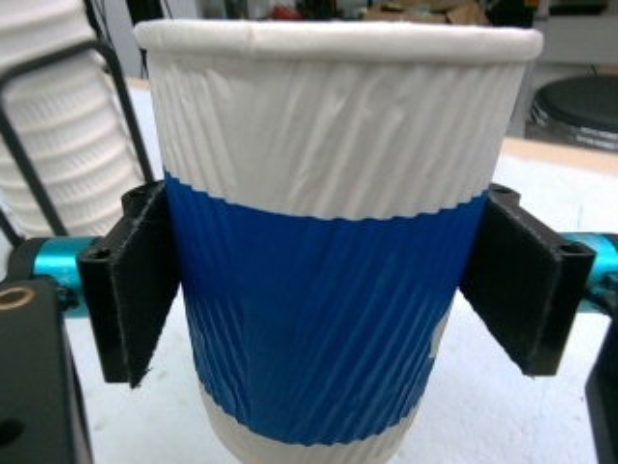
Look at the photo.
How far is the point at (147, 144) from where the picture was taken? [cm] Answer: 39.7
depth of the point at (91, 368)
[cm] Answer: 19.7
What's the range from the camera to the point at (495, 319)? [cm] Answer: 9.1
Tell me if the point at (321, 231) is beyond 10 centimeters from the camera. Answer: No.
